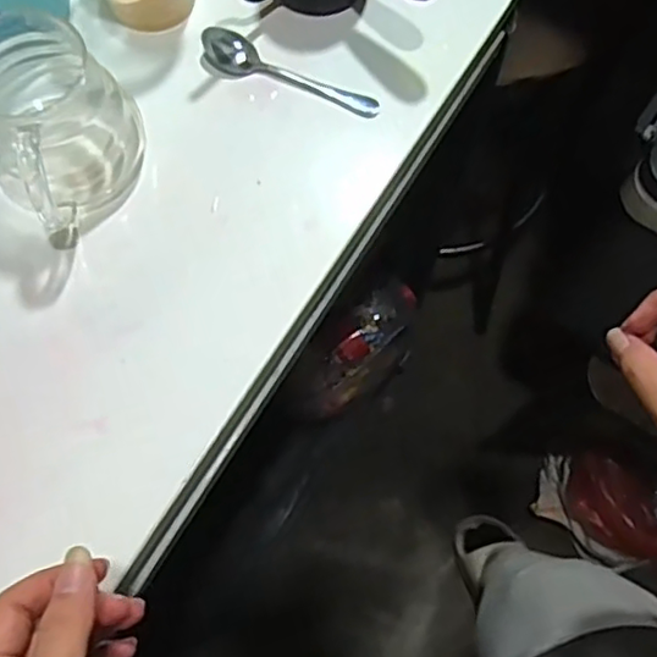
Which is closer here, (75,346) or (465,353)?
(75,346)

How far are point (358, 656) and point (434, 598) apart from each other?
172 mm

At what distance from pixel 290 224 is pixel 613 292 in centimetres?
103.9

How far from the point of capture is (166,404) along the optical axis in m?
0.469

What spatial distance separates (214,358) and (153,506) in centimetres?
10.0

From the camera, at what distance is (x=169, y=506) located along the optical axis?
1.469 feet

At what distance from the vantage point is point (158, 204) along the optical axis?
0.518m

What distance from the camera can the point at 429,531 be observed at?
1396 millimetres

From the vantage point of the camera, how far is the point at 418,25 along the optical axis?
1.832 feet

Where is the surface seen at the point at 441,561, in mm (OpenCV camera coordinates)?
(211, 435, 1372)

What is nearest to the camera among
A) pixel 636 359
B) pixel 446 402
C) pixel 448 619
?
pixel 636 359

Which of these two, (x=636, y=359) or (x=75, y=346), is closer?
(x=636, y=359)

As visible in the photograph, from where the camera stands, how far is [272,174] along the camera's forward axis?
1.706 feet

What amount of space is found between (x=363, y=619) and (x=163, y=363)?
97.8 cm

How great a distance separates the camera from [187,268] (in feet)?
1.655

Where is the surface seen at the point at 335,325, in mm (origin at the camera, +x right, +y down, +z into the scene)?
(10, -4, 1067)

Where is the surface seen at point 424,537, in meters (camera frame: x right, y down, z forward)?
(0.182, 0.397, 1.391)

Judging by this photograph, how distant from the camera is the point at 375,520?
1.393 m

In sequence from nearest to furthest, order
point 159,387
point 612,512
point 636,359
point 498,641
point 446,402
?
point 636,359 → point 159,387 → point 498,641 → point 612,512 → point 446,402

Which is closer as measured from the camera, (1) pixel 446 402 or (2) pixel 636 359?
(2) pixel 636 359

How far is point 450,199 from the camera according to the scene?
1.157 meters

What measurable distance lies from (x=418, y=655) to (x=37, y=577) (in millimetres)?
1109

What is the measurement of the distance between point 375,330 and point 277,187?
598 millimetres
